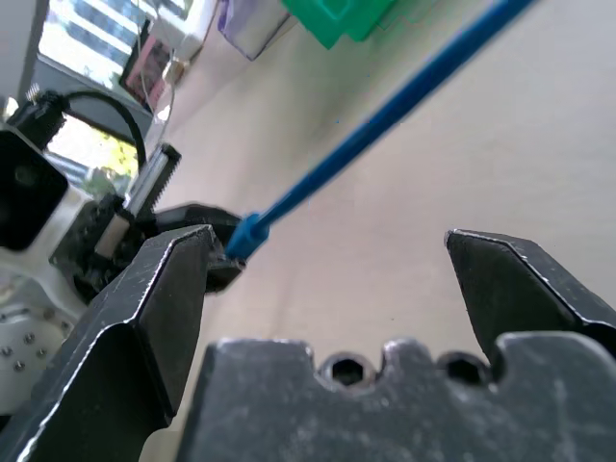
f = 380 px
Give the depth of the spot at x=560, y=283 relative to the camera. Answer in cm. 7
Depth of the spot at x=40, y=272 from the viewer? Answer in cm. 16
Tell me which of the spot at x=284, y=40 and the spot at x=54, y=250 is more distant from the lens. spot at x=284, y=40
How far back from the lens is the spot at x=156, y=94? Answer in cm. 79
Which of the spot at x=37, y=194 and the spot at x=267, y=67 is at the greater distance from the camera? spot at x=267, y=67
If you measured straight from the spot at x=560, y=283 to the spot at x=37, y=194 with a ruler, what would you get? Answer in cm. 18
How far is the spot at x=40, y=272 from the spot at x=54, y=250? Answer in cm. 1
